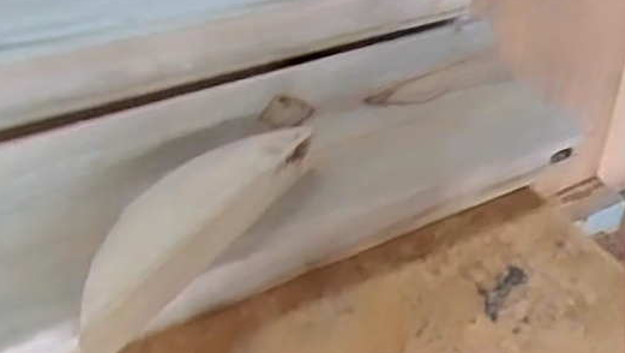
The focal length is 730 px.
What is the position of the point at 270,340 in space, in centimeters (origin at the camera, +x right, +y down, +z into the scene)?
(-3.2, 12.4, 55.6)

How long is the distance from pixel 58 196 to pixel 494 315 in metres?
0.36

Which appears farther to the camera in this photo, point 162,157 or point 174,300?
point 162,157

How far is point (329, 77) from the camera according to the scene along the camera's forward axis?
0.71 m

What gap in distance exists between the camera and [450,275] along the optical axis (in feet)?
2.00

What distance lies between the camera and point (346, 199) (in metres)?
0.61

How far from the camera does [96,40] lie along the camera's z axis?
0.64 meters

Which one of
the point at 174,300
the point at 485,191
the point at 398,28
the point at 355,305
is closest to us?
the point at 174,300

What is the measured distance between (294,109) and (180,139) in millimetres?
111

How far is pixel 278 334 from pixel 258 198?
0.11m

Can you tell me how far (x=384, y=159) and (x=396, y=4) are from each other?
18.7cm

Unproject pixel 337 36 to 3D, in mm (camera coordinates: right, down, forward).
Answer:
(26, -142, 741)

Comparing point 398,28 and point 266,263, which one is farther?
point 398,28

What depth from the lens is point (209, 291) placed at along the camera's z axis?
55.3 cm

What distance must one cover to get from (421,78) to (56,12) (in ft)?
1.16

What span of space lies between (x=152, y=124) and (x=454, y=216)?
0.922ft

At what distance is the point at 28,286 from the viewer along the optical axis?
544mm

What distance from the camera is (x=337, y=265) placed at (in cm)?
61.4

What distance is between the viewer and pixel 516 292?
0.59 metres

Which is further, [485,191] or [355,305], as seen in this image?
[485,191]

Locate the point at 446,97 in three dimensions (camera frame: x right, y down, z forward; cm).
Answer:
(13.5, -7.9, 73.4)

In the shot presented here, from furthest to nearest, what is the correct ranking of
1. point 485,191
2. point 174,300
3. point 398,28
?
point 398,28, point 485,191, point 174,300

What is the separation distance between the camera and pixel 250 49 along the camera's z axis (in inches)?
27.87
